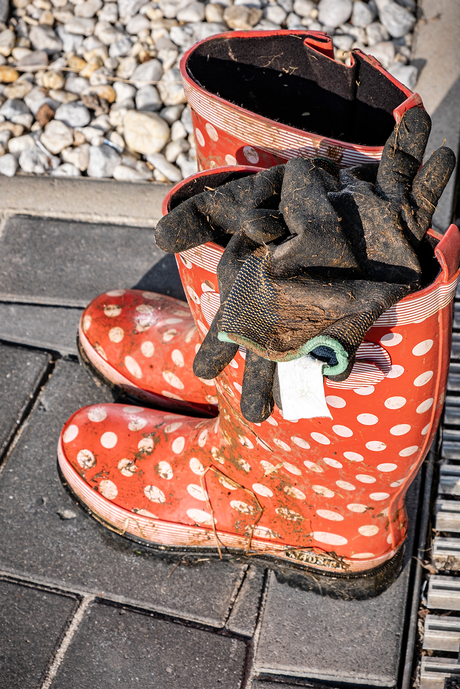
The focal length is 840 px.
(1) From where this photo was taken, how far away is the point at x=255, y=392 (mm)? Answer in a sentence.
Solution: Relative to the camera, the point at x=255, y=392 sits at a depth of 511 mm.
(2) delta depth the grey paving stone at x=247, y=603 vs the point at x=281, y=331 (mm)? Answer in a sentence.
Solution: Along the viewing axis, the grey paving stone at x=247, y=603 lies beyond the point at x=281, y=331 by 198 mm.
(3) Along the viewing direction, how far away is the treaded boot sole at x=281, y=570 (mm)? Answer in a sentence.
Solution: In camera coordinates, the treaded boot sole at x=281, y=570 has a depth of 687 mm.
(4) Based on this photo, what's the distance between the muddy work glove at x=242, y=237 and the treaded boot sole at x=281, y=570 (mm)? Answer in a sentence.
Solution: The direct distance between the muddy work glove at x=242, y=237 and the treaded boot sole at x=281, y=570 works out to 308 mm.
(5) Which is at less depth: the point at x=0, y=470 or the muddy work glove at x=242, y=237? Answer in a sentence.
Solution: Between the point at x=0, y=470 and the muddy work glove at x=242, y=237, the one more in the foreground is the muddy work glove at x=242, y=237.
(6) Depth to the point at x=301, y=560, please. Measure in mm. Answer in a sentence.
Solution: The distance from the camera to the point at x=301, y=560 is 673 mm.
